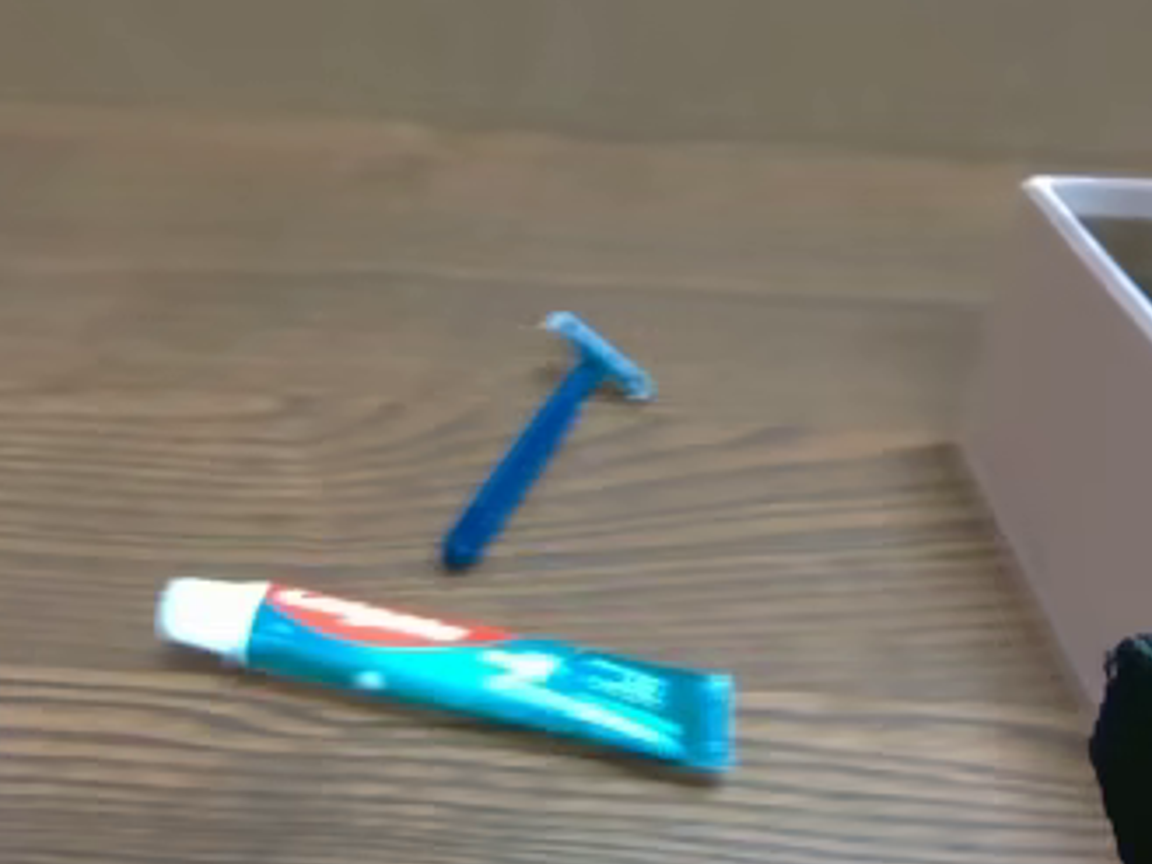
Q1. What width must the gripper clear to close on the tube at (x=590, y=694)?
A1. Maybe 2.0 centimeters.

